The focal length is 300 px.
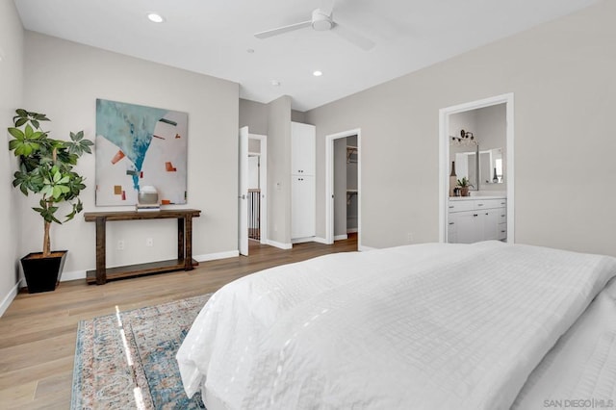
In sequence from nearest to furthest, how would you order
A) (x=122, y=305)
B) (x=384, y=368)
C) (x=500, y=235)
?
(x=384, y=368) → (x=122, y=305) → (x=500, y=235)

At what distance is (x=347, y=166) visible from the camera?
7242 mm

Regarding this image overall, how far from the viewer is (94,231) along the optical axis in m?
3.43

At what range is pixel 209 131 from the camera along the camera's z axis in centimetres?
425

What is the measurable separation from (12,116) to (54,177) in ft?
2.02

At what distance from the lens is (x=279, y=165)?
5.34 m

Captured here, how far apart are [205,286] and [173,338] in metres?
1.14

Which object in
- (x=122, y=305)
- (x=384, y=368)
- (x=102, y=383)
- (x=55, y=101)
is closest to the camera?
(x=384, y=368)

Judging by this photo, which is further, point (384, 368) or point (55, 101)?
point (55, 101)

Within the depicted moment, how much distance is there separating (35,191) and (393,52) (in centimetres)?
393

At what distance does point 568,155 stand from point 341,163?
392 centimetres

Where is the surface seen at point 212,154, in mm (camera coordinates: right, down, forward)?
(-1359, -717, 4270)

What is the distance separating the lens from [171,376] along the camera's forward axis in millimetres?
1565

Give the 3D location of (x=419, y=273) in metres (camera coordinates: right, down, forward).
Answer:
(0.38, 0.23, 1.03)

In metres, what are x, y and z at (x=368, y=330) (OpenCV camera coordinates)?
(0.14, 0.29, 0.69)

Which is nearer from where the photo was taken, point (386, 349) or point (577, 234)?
point (386, 349)

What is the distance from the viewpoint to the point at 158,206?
12.1 feet

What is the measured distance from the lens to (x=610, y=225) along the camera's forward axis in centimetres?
261

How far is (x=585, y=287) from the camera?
0.94 metres

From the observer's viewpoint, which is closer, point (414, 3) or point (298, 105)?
point (414, 3)

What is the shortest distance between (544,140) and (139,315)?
3998 mm

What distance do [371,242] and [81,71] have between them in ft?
14.2

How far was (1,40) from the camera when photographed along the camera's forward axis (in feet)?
7.64
